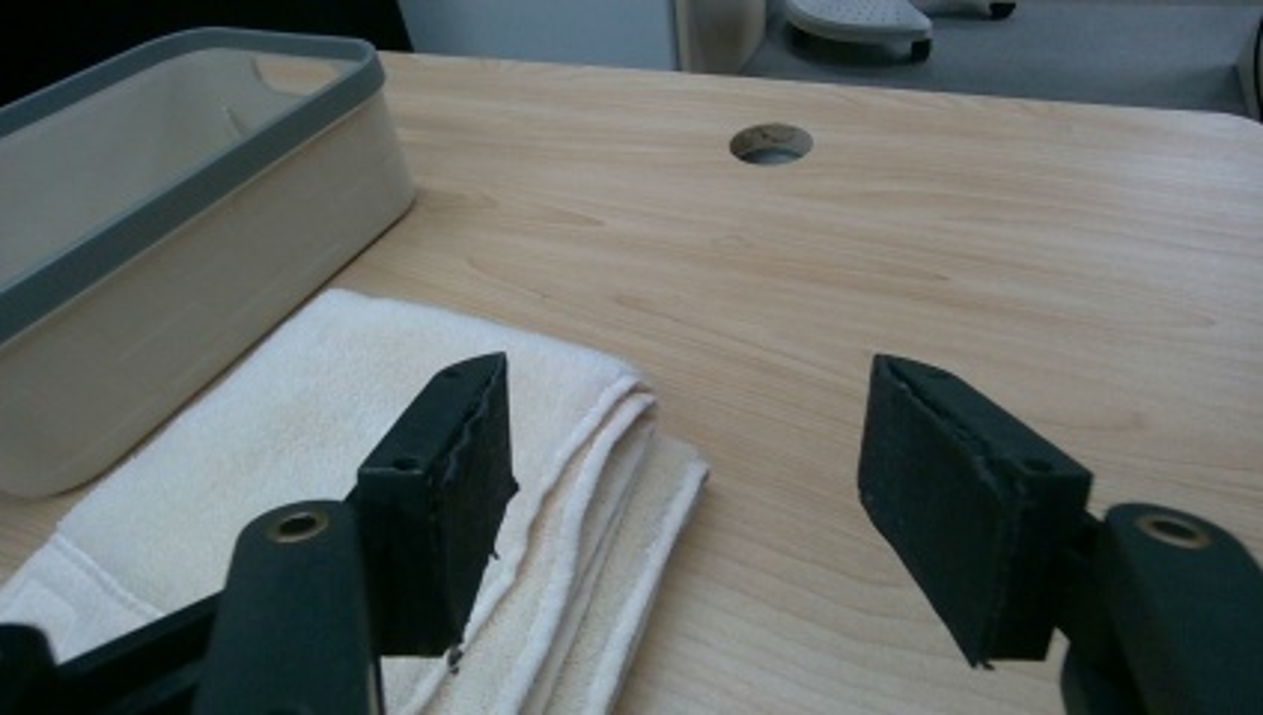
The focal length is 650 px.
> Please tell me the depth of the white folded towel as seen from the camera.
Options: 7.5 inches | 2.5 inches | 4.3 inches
7.5 inches
